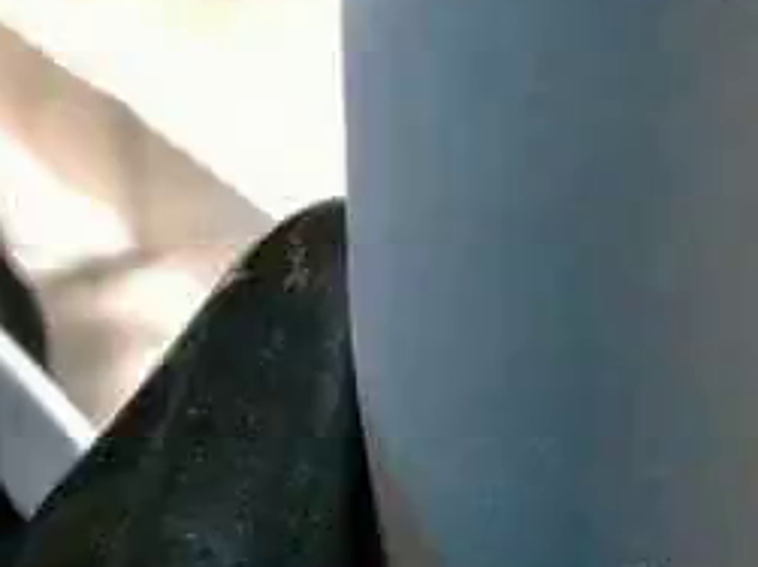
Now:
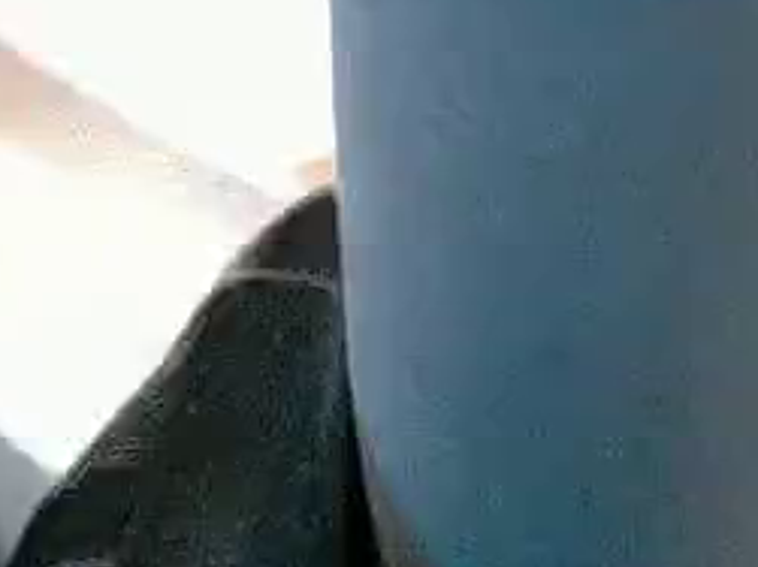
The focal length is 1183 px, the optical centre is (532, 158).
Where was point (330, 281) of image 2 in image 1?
on the gripper
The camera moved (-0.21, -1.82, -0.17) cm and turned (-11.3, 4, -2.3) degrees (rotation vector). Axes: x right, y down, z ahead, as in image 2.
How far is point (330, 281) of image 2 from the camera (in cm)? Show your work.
In image 1: it moves with the camera, so can't triangulate
Estimated depth ≈ 8.3 cm
